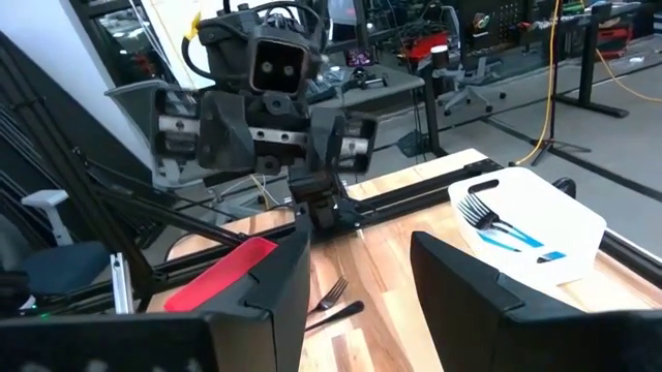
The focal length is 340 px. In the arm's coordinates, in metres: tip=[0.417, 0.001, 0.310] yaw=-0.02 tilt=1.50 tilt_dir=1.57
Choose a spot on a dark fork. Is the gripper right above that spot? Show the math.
Dark fork: pixel (327, 301)
Where the gripper would land: below the picture
Offset right in the picture ≈ -0.102 m
Offset up in the picture ≈ 0.305 m
Picture right, in the arm's axes = (cos(yaw), sin(yaw)) = (cos(-0.02), sin(-0.02)) = (1.000, -0.020)
Picture up, in the arm's axes = (-sin(yaw), cos(yaw)) = (0.020, 1.000)
Move = offset right × picture right + offset up × picture up = -0.102 × (1.000, -0.020) + 0.305 × (0.020, 1.000) = (-0.096, 0.307) m
Goal = tip + move = (0.417, 0.001) + (-0.096, 0.307) = (0.321, 0.308) m
Distance to move = √((-0.096)² + 0.307²) = 0.322 m
Lined up (within 0.02 m)? 0.322 ≥ 0.02, so no
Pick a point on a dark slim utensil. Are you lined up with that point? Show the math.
Dark slim utensil: pixel (355, 308)
Where the gripper would land: below the picture
Offset right in the picture ≈ -0.059 m
Offset up in the picture ≈ 0.282 m
Picture right, in the arm's axes = (cos(yaw), sin(yaw)) = (cos(-0.02), sin(-0.02)) = (1.000, -0.020)
Picture up, in the arm's axes = (-sin(yaw), cos(yaw)) = (0.020, 1.000)
Move = offset right × picture right + offset up × picture up = -0.059 × (1.000, -0.020) + 0.282 × (0.020, 1.000) = (-0.053, 0.283) m
Goal = tip + move = (0.417, 0.001) + (-0.053, 0.283) = (0.364, 0.284) m
Distance to move = √((-0.053)² + 0.283²) = 0.288 m
Lined up (within 0.02 m)? 0.288 ≥ 0.02, so no
